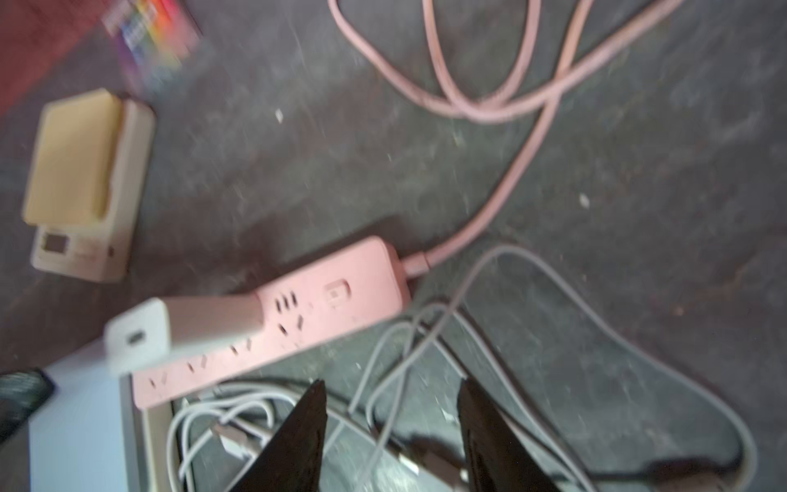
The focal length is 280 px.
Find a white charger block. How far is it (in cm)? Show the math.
Pixel: (170, 329)
Opposite edges: (174, 297), (190, 355)
Size in the image = √((190 - 174)² + (355 - 297)²) = 60 px
Actual size ≈ 2.9 cm
Depth = focal length × actual size / size in the image = 280 × 2.9 / 60 = 13.5 cm
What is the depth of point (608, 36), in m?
0.160
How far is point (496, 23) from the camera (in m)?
0.184
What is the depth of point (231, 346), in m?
0.188
